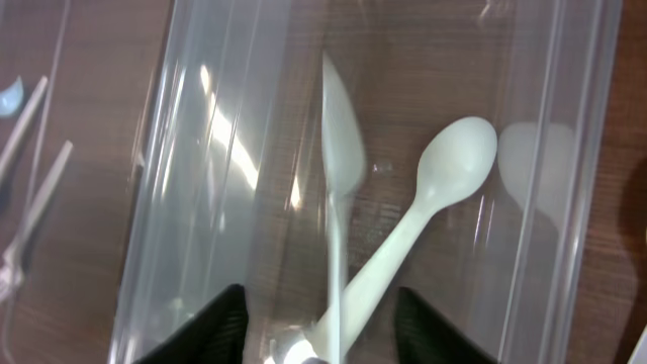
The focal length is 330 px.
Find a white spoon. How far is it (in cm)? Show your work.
Location: (457, 160)
Endpoints: (343, 303), (489, 122)
Span in pixels = √((489 − 343)² + (303 − 122)²) = 233 px
Real span ≈ 12.7 cm
Distance = focal length × real span ÷ span in pixels = 330 × 12.7 ÷ 233 = 18.0 cm
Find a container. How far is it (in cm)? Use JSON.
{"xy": [503, 61], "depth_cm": 18.1}
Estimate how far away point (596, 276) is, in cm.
15.8
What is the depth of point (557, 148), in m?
0.17
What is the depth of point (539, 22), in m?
0.18
